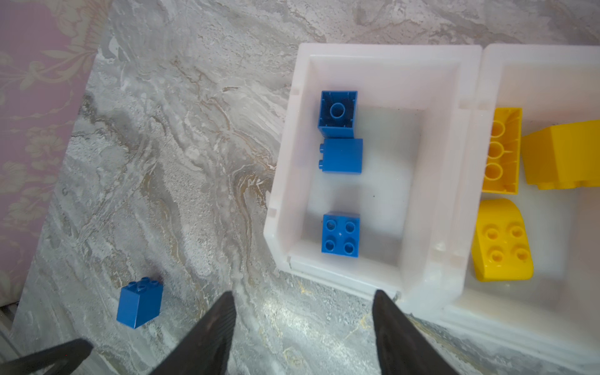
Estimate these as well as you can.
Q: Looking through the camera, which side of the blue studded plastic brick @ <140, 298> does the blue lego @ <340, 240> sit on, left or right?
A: right
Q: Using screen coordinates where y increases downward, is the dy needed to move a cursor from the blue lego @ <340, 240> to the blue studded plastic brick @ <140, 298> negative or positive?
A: positive
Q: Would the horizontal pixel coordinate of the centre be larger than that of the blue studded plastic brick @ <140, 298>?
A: yes
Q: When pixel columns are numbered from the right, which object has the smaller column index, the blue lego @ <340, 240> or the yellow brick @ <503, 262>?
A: the yellow brick
